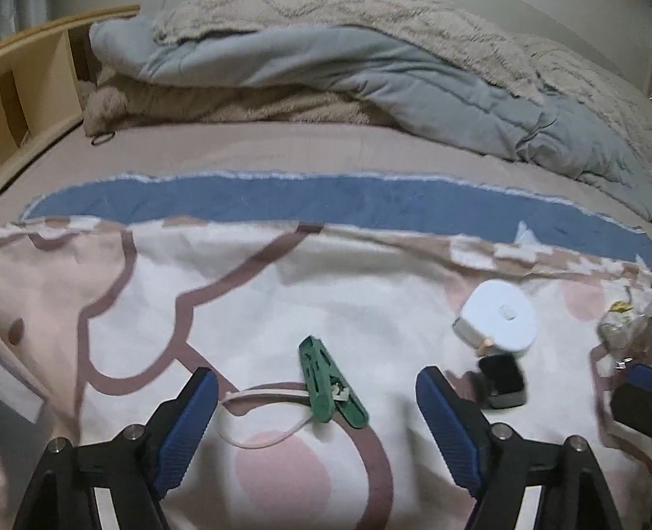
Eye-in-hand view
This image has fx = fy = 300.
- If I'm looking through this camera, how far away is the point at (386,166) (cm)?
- 30.4 cm
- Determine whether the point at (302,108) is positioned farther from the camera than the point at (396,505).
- yes
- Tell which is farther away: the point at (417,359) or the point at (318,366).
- the point at (417,359)
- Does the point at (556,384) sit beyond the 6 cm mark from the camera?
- yes
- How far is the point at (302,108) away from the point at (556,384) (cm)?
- 43.3 cm
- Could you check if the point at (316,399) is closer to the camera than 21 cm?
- yes
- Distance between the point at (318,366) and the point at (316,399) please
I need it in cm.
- 1.4 cm
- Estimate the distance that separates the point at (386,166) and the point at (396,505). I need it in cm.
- 29.7 cm
